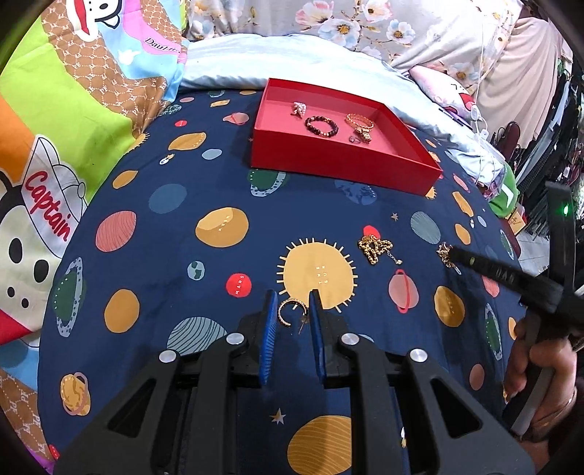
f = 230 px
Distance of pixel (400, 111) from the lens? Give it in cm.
45.5cm
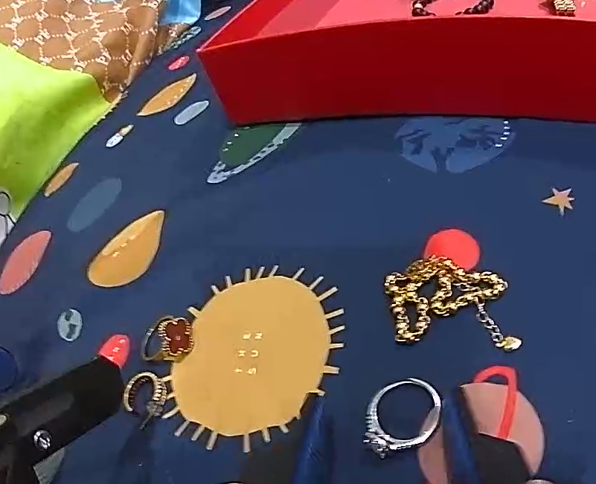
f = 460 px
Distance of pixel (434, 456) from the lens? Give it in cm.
11.0cm
